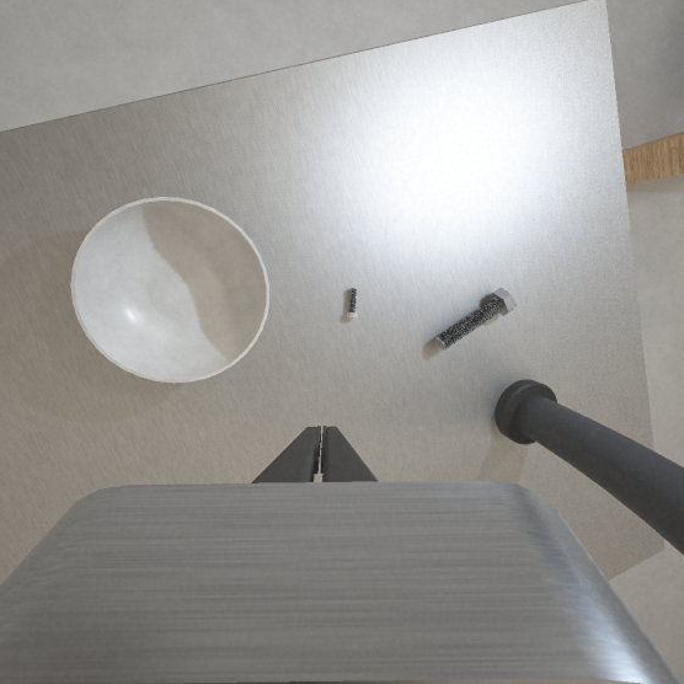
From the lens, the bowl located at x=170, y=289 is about 0.424 m away.
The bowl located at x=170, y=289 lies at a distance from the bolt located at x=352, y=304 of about 0.198 m.
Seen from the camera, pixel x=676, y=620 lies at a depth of 1.989 m.
